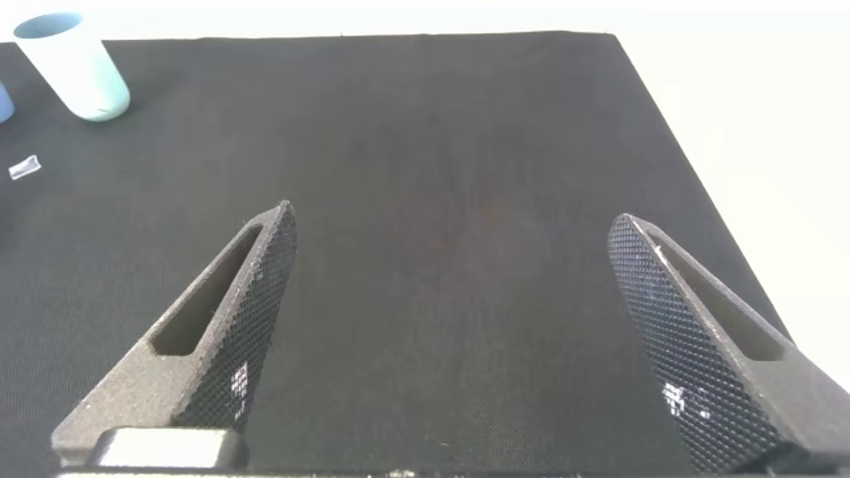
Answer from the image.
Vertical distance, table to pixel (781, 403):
221 mm
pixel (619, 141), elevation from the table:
0 mm
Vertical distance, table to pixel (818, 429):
223 mm
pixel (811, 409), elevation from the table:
221 mm
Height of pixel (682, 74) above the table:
0 mm
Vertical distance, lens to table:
297 mm
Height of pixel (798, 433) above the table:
224 mm
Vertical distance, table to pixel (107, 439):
226 mm
